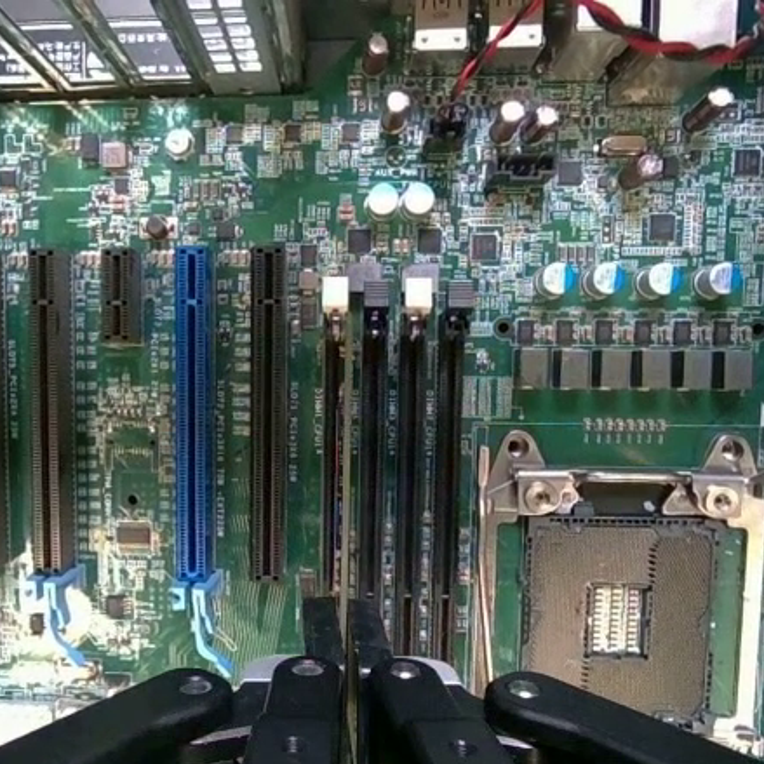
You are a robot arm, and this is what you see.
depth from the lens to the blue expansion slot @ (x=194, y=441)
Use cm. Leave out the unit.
18.7
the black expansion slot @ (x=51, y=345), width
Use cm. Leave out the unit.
1.2
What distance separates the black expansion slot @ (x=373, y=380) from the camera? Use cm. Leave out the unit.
18.4
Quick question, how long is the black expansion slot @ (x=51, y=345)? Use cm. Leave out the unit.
8.7
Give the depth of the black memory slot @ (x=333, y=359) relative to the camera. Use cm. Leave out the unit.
18.5
